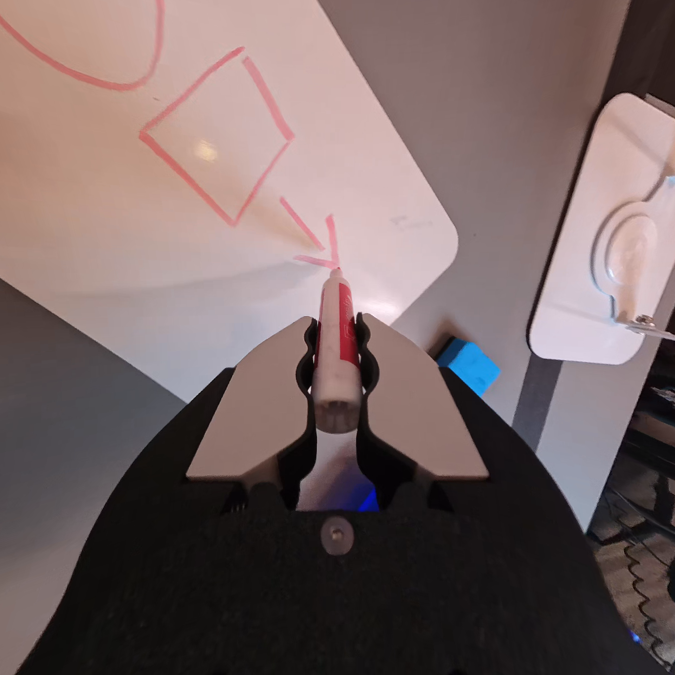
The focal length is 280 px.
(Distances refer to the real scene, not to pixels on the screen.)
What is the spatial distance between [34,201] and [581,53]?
377 millimetres

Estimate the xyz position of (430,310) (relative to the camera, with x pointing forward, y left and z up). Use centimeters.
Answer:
(23.4, -7.7, 2.2)

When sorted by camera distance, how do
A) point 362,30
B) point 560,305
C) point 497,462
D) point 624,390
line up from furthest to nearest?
point 624,390, point 560,305, point 362,30, point 497,462

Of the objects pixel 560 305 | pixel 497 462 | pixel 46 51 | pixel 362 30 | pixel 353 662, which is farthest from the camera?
pixel 560 305

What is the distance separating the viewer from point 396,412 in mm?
79

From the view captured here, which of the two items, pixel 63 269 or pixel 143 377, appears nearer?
pixel 63 269

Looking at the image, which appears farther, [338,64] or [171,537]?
[338,64]

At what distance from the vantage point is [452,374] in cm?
9.2

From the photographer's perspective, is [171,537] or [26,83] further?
[26,83]

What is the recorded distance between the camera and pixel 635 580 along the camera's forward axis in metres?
1.836

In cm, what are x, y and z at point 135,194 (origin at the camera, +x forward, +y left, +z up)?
(15.9, 11.3, 8.0)

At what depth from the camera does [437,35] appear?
0.183 m

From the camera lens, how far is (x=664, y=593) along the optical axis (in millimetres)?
2118

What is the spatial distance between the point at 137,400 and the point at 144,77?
0.184m

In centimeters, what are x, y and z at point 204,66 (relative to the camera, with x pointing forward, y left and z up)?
(15.3, 7.2, 14.7)

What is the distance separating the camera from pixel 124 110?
5.85 inches

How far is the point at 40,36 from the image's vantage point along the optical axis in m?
0.133

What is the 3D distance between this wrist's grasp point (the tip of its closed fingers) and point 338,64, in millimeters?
159

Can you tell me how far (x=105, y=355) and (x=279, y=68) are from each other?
200mm

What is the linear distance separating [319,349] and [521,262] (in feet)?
0.749

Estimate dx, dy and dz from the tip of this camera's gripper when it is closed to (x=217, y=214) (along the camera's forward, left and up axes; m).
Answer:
(0.028, 0.073, 0.067)

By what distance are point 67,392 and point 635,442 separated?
205.4 cm

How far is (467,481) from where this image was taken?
0.204ft

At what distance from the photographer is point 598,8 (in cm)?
20.9

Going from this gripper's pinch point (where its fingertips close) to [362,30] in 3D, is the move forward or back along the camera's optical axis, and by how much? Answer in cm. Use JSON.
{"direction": "forward", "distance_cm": 2.7}

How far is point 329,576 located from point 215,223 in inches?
7.19

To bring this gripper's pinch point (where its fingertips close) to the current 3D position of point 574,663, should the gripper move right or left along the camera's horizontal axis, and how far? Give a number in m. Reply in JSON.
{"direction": "right", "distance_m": 0.031}
